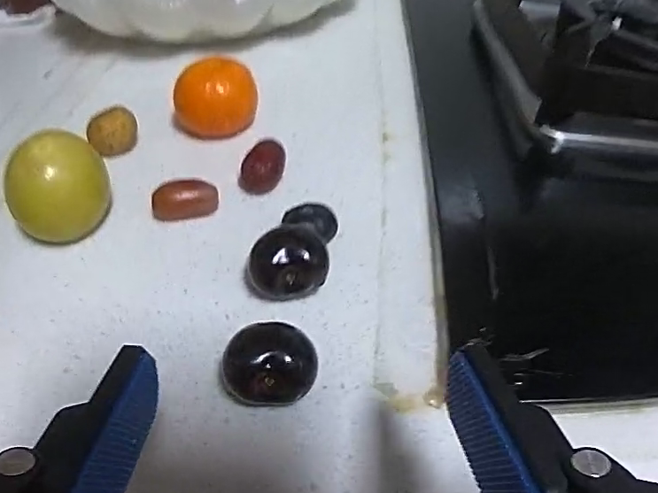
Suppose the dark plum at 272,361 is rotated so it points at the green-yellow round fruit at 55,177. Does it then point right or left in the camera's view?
Left

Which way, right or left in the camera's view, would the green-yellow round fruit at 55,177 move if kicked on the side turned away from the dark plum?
Right

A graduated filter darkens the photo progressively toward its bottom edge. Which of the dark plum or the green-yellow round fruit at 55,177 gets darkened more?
The dark plum

